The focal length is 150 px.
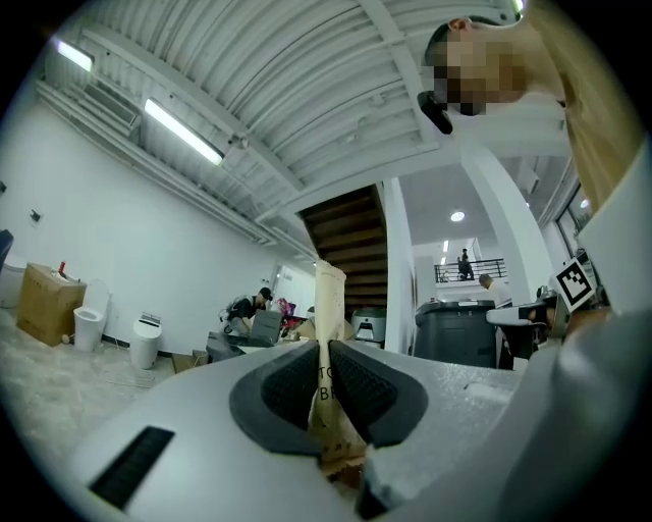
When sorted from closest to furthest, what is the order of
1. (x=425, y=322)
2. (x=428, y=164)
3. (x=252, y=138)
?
(x=425, y=322) < (x=428, y=164) < (x=252, y=138)

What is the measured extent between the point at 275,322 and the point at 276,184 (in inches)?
79.01

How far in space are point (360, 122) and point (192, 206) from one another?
2.991 m

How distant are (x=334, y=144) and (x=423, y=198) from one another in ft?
12.760

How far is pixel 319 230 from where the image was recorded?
102.51 inches

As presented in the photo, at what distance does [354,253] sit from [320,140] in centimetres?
174.6

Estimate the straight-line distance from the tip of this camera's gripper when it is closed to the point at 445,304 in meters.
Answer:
1.101

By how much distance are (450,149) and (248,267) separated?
12.325 ft

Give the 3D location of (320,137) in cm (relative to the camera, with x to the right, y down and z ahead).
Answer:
(-6.8, -143.4, 147.9)

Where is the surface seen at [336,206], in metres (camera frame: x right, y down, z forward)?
(0.155, -0.834, 2.223)

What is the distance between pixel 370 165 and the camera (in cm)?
149.0

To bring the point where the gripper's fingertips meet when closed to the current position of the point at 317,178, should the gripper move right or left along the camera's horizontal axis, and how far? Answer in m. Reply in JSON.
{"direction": "left", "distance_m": 0.137}

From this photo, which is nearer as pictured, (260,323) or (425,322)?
(425,322)

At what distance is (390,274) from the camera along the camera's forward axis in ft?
3.813

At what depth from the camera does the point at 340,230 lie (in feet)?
8.163

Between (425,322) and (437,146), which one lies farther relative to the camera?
(437,146)

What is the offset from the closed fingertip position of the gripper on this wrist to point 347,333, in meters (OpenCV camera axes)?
(0.181, 0.579, 1.162)

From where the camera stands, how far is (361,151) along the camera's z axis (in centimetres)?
157.0

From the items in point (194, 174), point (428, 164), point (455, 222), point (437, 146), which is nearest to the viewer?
point (437, 146)

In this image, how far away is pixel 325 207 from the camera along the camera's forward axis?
7.744 ft

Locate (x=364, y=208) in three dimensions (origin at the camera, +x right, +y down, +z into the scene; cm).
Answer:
(55.1, -78.1, 213.6)

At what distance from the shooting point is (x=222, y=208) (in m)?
2.283

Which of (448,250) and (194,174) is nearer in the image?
(194,174)

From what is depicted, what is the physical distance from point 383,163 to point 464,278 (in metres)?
6.933

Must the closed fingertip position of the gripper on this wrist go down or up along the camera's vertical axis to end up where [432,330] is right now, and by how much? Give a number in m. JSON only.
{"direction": "down", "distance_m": 0.418}

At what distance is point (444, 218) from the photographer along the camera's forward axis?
15.140ft

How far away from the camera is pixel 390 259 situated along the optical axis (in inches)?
47.81
